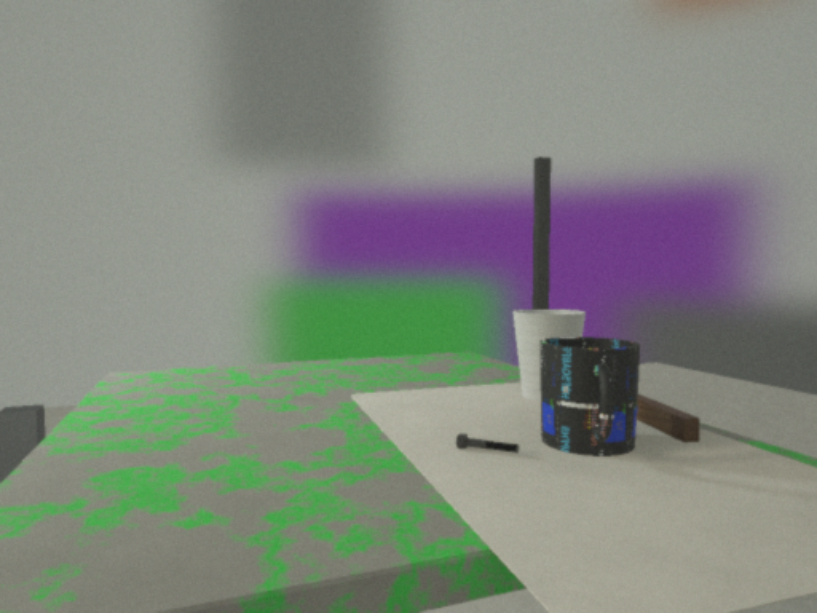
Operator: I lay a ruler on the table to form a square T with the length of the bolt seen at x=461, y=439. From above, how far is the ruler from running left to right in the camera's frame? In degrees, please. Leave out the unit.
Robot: 65
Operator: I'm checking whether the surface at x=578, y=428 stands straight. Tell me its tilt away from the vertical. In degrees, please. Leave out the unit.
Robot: 2
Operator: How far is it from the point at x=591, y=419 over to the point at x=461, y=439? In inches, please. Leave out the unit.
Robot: 4
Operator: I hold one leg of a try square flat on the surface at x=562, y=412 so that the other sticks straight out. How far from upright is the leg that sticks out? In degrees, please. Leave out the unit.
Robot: 88
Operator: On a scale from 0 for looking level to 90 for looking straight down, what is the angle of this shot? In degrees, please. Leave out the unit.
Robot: 4
